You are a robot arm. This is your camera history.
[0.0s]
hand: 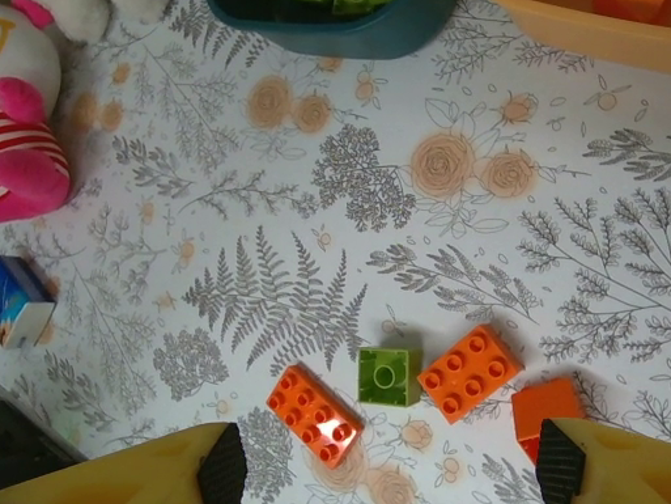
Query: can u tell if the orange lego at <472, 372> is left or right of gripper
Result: right
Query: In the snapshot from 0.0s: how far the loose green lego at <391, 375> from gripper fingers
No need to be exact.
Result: 8 inches
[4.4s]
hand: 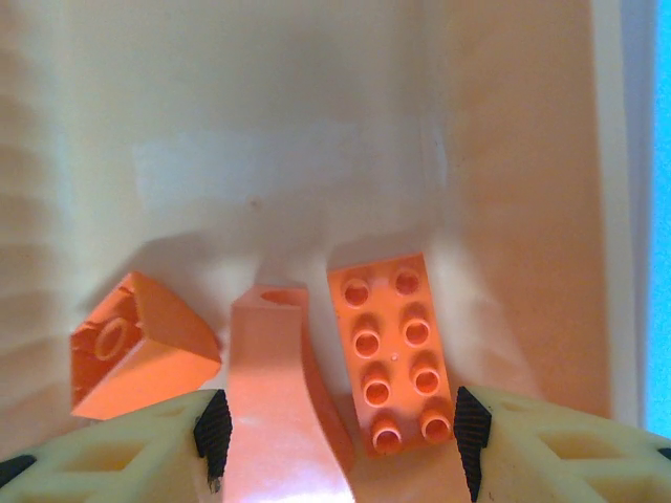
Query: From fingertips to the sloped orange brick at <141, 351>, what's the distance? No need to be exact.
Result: 2 inches
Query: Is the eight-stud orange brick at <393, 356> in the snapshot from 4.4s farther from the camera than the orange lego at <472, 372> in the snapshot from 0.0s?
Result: no
